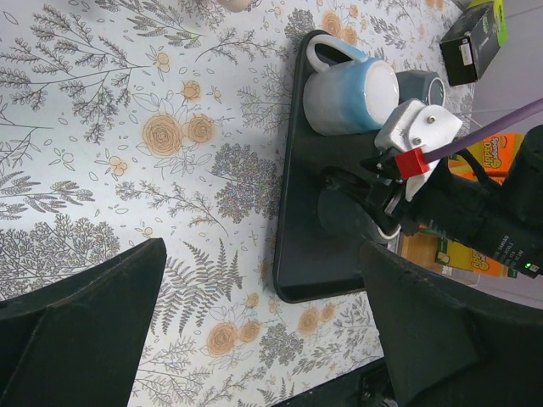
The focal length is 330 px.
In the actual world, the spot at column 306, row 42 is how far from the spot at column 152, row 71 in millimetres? 188 mm
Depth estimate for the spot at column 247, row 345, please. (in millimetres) 411 mm
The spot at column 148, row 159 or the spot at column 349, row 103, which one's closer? The spot at column 148, row 159
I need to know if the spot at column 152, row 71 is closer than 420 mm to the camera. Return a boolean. True
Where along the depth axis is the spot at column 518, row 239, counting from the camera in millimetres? 259 mm
